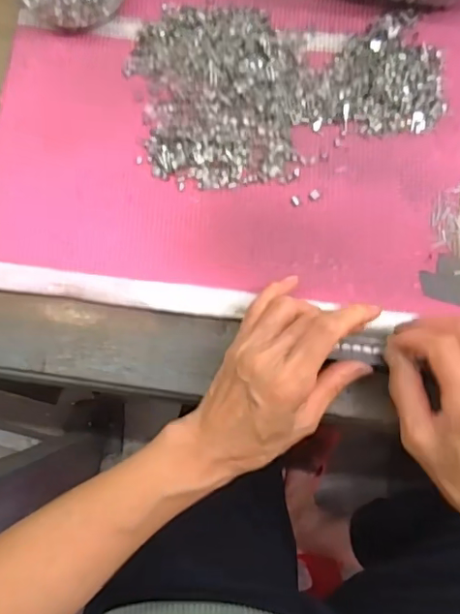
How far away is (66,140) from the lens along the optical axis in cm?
42.6

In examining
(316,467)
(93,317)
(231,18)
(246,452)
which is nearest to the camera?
(246,452)

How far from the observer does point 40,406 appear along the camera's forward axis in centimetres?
104.1

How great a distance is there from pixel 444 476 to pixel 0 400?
914 mm

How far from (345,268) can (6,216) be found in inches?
10.16

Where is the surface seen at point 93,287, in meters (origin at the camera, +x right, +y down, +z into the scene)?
(-0.104, -0.015, 0.405)

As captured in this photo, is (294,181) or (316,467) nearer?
(294,181)

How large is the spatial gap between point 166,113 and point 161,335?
0.176 meters

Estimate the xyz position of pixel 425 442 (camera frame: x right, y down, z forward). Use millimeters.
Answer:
(118, 83, 334)

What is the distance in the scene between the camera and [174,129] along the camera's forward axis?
1.383 feet

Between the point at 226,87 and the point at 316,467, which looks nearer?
the point at 226,87

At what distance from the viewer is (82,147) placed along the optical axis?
16.75 inches

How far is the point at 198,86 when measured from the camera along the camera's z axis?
0.436 meters

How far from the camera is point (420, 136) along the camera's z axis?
1.429ft

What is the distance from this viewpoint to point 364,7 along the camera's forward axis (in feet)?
1.520

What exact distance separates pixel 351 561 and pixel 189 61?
2.172ft

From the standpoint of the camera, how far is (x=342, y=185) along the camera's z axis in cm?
42.3

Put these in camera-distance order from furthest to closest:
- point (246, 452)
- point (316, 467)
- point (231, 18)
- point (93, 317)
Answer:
1. point (316, 467)
2. point (231, 18)
3. point (93, 317)
4. point (246, 452)

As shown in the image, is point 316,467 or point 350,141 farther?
point 316,467

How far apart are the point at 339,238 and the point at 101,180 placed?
0.187 meters

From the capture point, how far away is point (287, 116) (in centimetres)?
43.3

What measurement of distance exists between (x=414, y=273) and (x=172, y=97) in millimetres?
229

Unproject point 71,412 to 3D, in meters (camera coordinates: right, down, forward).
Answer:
(-0.320, 0.211, 1.056)
